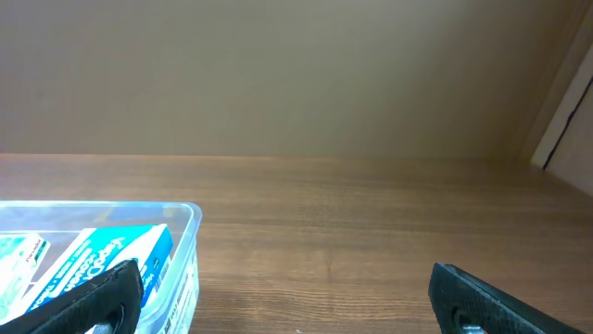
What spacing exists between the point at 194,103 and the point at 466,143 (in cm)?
57.4

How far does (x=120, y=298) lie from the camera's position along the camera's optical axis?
0.270 ft

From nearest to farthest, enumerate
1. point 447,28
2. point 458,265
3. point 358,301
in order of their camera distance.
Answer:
point 358,301 → point 458,265 → point 447,28

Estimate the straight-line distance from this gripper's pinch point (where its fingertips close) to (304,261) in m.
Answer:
0.28

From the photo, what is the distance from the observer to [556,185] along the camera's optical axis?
0.56 m

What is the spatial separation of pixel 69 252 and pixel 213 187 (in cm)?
26.6

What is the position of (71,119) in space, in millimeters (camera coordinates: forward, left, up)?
(588, 439, 92)

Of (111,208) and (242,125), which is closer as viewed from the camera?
(111,208)

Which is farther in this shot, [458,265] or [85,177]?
[85,177]

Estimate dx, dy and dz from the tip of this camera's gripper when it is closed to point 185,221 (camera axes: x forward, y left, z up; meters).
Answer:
(0.185, 0.101, -0.017)

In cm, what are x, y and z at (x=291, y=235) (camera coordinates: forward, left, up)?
(40.5, 0.3, -9.3)

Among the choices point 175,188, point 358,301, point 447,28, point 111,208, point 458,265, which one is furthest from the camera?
point 447,28

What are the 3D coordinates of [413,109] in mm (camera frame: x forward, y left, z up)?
(606, -242, 115)

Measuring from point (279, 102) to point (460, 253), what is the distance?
396mm

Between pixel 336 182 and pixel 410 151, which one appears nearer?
pixel 336 182

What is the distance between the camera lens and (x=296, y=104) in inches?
23.35

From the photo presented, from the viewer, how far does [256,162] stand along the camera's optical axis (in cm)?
60.6

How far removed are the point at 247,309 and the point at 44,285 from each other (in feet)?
0.55

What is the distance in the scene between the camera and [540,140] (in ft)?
2.11

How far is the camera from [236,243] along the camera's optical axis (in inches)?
15.19

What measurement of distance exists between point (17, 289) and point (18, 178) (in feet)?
1.28

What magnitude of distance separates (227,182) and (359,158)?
0.941 ft

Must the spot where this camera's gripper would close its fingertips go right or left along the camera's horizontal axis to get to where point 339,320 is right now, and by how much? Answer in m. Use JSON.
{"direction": "right", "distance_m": 0.045}

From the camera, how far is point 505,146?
651mm

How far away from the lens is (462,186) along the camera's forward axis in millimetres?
549

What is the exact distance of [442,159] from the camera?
65.6 centimetres

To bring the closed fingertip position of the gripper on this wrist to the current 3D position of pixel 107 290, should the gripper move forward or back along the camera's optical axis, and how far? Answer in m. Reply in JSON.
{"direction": "back", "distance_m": 0.019}
